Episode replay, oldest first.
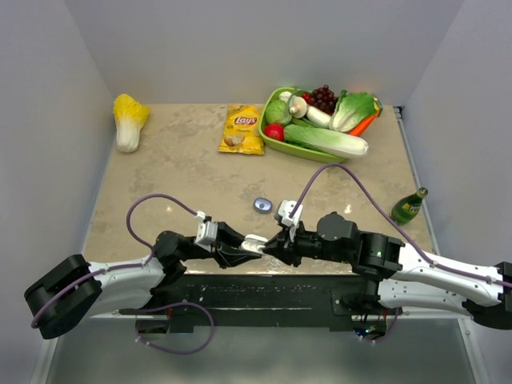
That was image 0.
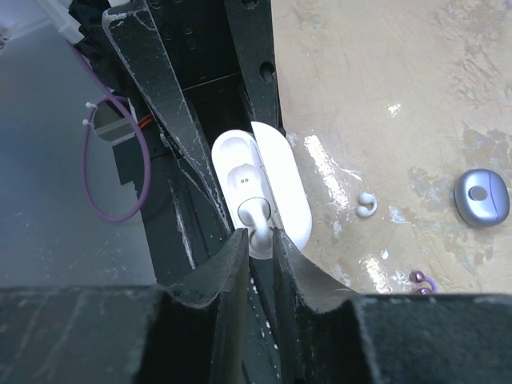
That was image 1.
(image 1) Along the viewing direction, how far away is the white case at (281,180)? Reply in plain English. From where the picture was taken, the white case at (281,180) is about 0.139 meters away.
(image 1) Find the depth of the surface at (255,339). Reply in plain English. The distance between the camera and the surface at (255,339) comes out to 0.339 meters.
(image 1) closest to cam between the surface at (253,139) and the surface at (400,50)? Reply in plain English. Checking the surface at (253,139) against the surface at (400,50), the one with less depth is the surface at (253,139).
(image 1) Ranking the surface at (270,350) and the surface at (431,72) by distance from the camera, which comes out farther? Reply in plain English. Of the two, the surface at (270,350) and the surface at (431,72), the farther is the surface at (431,72).
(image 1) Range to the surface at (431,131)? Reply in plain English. The distance from the camera to the surface at (431,131) is 0.384 meters.
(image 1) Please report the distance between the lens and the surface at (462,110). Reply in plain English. The scene depth at the surface at (462,110) is 0.386 meters.
